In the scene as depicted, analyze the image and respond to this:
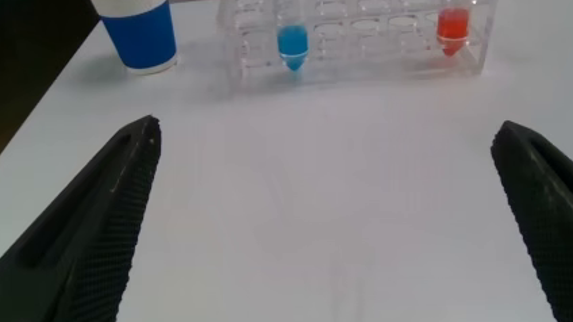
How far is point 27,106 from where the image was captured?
190.1 cm

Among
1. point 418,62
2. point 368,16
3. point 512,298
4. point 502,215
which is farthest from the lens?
point 418,62

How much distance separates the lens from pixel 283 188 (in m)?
0.317

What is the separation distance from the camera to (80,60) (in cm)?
49.8

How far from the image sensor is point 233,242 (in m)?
0.286

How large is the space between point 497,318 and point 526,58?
0.923 ft

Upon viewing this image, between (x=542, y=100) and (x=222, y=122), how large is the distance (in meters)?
0.273

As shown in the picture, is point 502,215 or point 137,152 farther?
point 502,215

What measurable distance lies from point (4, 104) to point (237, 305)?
2.109 metres

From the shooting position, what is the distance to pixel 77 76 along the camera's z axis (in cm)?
47.3

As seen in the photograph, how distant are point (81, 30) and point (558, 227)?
2.733 meters

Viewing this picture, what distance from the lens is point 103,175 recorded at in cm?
9.4

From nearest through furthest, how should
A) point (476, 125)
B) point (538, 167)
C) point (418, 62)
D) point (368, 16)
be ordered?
point (538, 167) → point (476, 125) → point (368, 16) → point (418, 62)

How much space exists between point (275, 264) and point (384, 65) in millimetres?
230

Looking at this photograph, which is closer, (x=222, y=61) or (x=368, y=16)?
(x=368, y=16)

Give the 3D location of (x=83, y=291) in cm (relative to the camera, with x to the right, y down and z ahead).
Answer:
(-3.5, 2.2, 7.5)

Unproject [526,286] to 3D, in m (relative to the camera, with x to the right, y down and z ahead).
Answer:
(0.133, 0.069, 0.243)

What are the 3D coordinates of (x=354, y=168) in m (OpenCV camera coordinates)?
(0.051, 0.005, 0.326)

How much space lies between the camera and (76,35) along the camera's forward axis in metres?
2.385

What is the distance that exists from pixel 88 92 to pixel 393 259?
0.350 m

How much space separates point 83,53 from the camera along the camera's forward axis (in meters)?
0.513

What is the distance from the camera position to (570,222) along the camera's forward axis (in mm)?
83

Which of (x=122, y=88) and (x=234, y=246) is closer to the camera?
(x=234, y=246)
